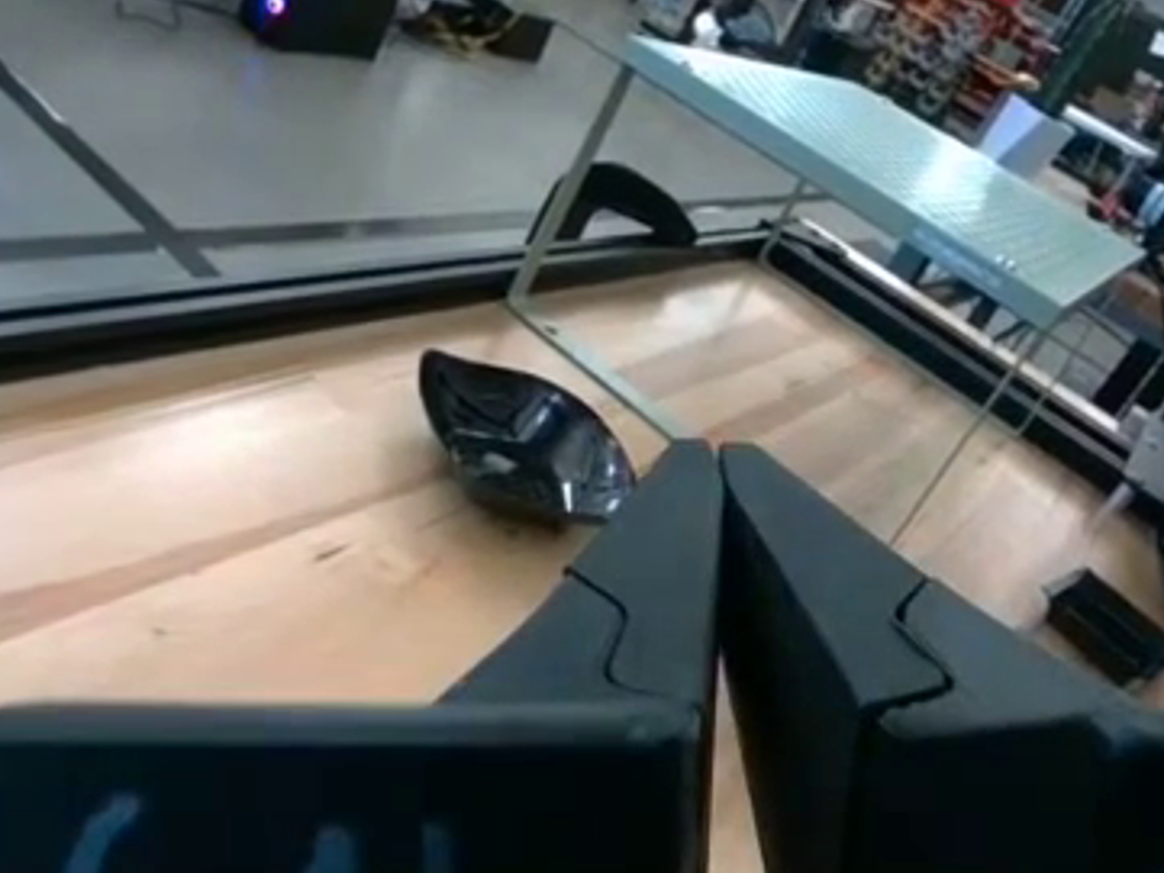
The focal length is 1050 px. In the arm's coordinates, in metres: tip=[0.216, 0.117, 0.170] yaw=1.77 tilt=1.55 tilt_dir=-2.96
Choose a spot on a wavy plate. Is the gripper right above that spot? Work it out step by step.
Wavy plate: pixel (530, 439)
Spot straight below the gripper: below the picture
Gap right in the picture ≈ 0.014 m
Gap up in the picture ≈ 0.275 m
Picture right, in the arm's axes = (cos(yaw), sin(yaw)) = (cos(1.77), sin(1.77)) = (-0.198, 0.980)
Picture up, in the arm's axes = (-sin(yaw), cos(yaw)) = (-0.980, -0.198)
Move = gap right × picture right + gap up × picture up = 0.014 × (-0.198, 0.980) + 0.275 × (-0.980, -0.198) = (-0.272, -0.041) m
Target = tip + move = (0.216, 0.117) + (-0.272, -0.041) = (-0.056, 0.076) m
Distance to move = √((-0.272)² + (-0.041)²) = 0.275 m
Lined up (within 0.02 m)? 0.275 ≥ 0.02, so no
